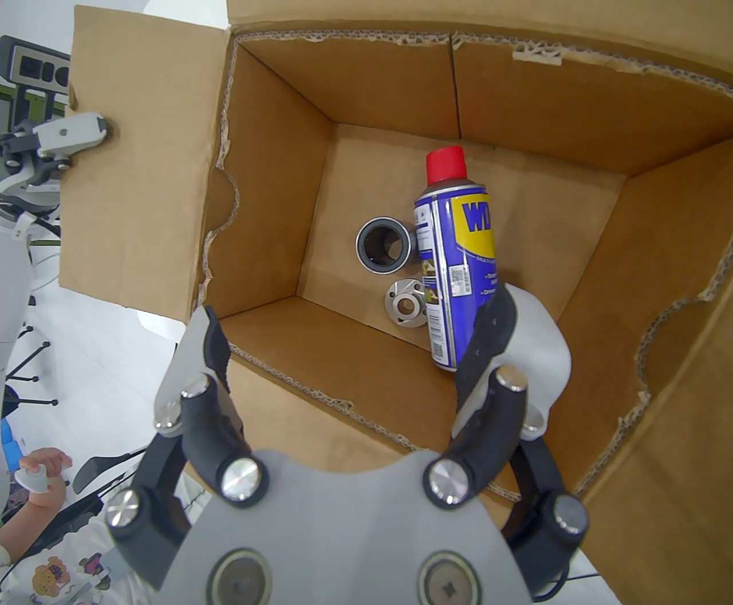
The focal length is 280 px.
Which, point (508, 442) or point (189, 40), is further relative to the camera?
point (189, 40)

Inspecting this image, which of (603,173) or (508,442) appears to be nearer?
(508,442)

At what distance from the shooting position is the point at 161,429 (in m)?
0.07

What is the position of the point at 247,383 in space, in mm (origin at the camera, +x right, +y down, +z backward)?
(-88, 75, -218)

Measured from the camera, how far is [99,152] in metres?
0.22

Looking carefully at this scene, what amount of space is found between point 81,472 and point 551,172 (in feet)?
4.02

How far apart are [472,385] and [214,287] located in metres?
0.23

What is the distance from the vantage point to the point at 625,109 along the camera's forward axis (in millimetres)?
135

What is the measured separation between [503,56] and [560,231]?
0.18 m

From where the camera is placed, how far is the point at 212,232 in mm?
227

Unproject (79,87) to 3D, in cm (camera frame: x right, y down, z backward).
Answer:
(-23.8, -17.4, -21.0)

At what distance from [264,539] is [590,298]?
0.27m

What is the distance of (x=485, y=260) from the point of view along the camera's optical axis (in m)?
0.23

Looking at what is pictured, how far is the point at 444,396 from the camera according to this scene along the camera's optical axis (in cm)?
23.6

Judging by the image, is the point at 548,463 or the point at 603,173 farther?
the point at 603,173

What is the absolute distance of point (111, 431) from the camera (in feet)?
6.05

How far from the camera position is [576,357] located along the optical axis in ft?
0.65
